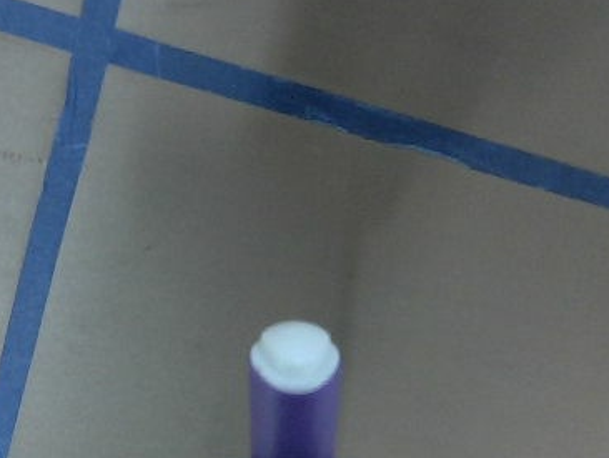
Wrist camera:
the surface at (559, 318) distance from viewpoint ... 27.5 cm
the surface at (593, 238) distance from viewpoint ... 26.5 cm
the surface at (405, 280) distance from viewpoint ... 26.0 cm
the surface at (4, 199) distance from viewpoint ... 22.7 cm
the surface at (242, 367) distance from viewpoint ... 26.4 cm
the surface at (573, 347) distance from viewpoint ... 28.1 cm
